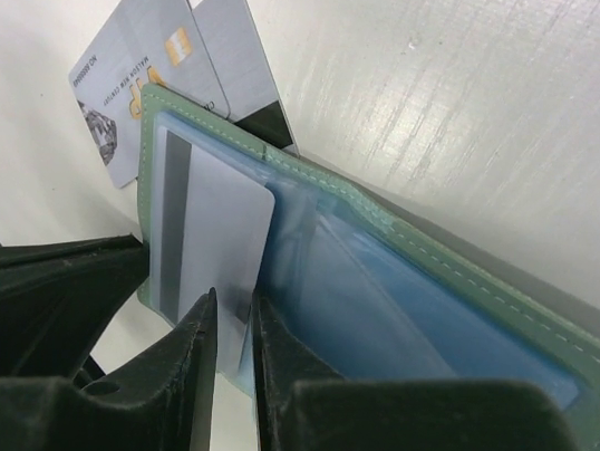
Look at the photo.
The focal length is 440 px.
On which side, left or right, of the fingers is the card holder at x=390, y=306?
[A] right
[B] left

[A]

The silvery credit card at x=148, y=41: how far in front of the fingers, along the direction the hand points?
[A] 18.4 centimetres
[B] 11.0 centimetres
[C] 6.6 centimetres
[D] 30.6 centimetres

[C]

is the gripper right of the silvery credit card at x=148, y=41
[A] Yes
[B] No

[A]

